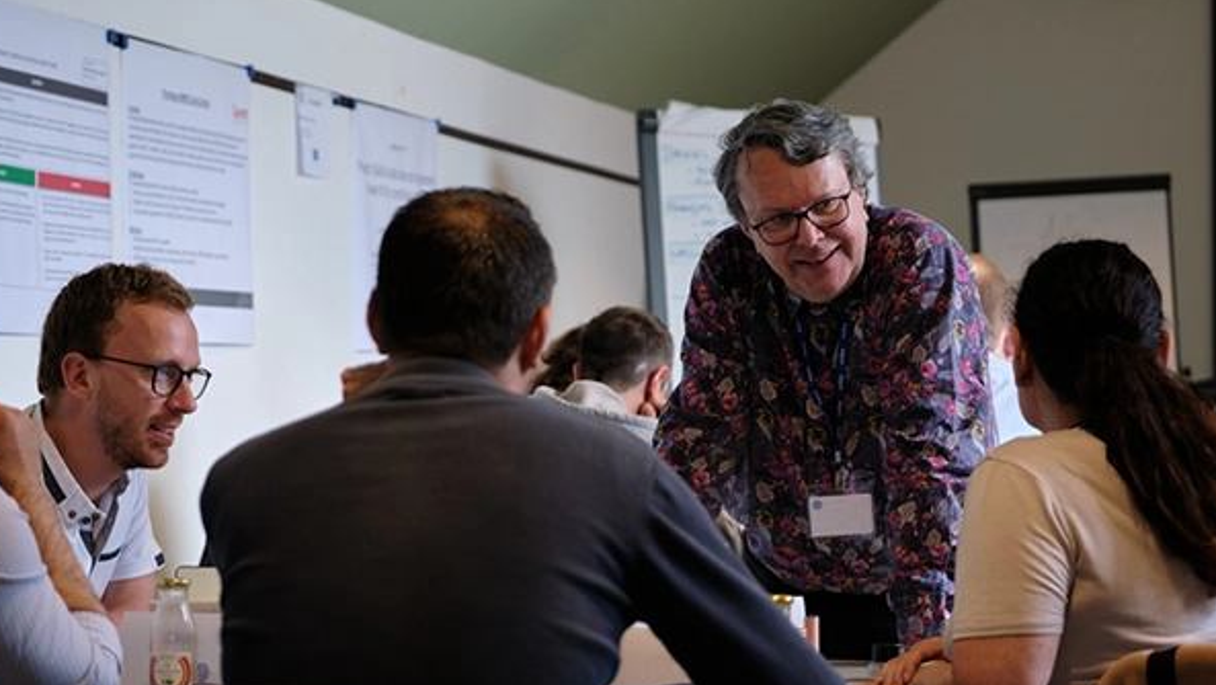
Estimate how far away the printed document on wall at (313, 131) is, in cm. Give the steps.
Opposite edges: (313, 86), (313, 179)
Physical size ≈ 26.2 cm
Size in the image = 179 - 86 = 93 px
Focal length ≈ 1760 px
Distance = focal length × physical size / size in the image = 1760 × 26.2 / 93 = 495.8 cm
